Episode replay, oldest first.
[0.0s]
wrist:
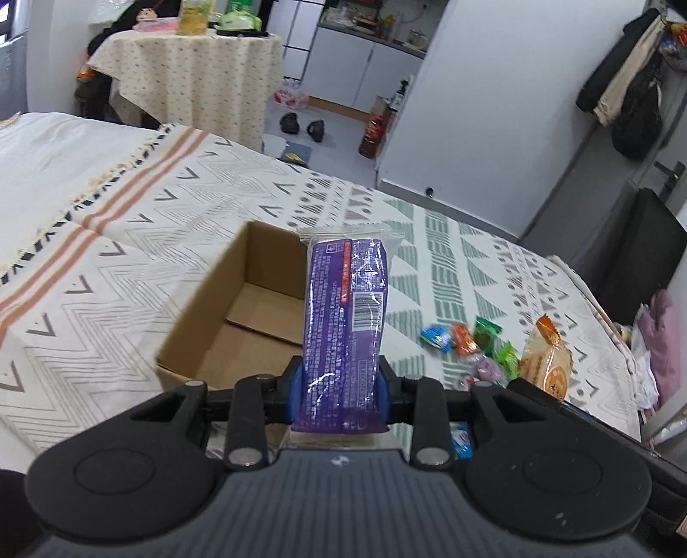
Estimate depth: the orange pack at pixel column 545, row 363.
16.6 cm.
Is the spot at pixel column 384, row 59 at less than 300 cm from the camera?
Yes.
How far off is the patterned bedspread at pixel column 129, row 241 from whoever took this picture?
39.5 cm.
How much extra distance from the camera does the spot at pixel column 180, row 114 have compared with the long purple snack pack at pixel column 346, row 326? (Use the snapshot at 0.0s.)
51.9 cm.
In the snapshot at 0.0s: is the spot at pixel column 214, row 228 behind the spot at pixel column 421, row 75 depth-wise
No.
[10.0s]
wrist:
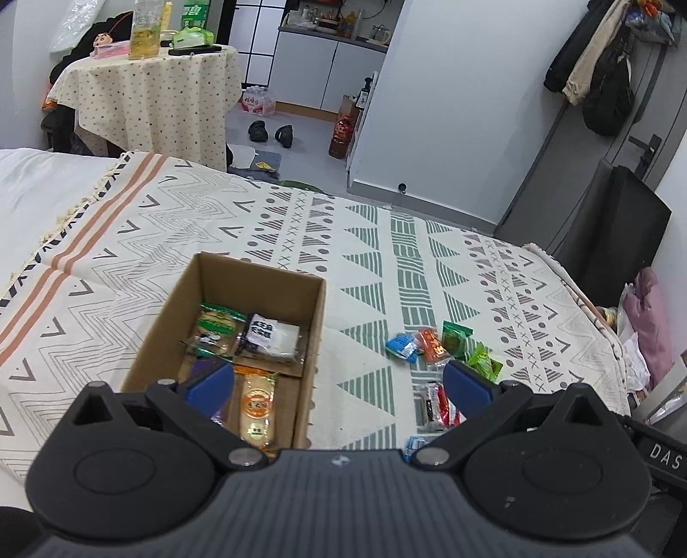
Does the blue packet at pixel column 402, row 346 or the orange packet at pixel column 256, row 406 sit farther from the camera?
The blue packet.
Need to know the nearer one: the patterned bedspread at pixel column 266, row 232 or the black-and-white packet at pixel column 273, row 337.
The black-and-white packet.
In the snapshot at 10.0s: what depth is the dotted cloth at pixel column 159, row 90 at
58.7 cm.
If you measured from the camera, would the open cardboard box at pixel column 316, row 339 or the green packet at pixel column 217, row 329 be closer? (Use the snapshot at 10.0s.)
The open cardboard box.
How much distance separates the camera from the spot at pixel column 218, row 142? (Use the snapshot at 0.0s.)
64.1 cm.
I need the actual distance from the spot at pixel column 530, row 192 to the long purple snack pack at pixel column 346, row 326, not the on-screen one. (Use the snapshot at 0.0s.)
179.1 cm.
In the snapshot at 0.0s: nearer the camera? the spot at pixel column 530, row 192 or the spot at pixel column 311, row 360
The spot at pixel column 311, row 360.
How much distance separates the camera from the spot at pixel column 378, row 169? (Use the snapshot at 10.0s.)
161.5 cm.
